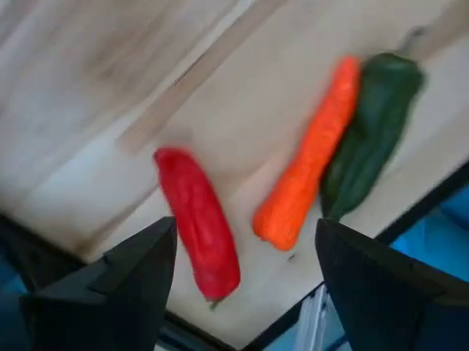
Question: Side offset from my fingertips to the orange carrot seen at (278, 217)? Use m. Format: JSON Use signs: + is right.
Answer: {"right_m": 0.029}

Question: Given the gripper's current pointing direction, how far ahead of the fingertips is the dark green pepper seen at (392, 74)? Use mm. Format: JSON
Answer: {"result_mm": 112}

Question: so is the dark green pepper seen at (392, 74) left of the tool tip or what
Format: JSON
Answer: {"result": false}

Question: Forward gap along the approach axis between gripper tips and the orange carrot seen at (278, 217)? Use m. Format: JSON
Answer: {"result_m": 0.107}

